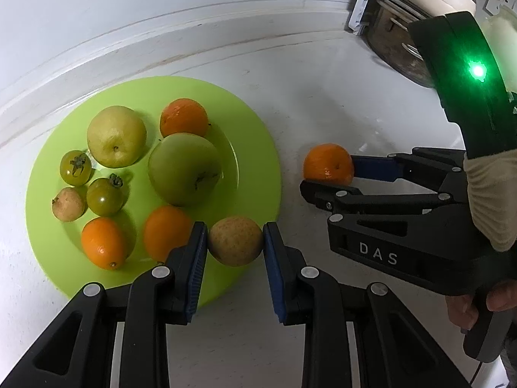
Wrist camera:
By my estimate, the brown fruit at (67, 205) is 137 mm from the camera.
The span of the green apple at (185, 169) from edge to edge is 47 mm.
A straight line from the green apple at (185, 169) to the brown fruit at (67, 205) would be 96 mm long.
The distance from the camera to the orange at (183, 114) is 170 mm.
The green plate and the green apple at (185, 169) differ in depth, and the closer of them is the green apple.
The 3D distance between the green plate at (249, 190) and the orange at (183, 114) comes to 75 mm.
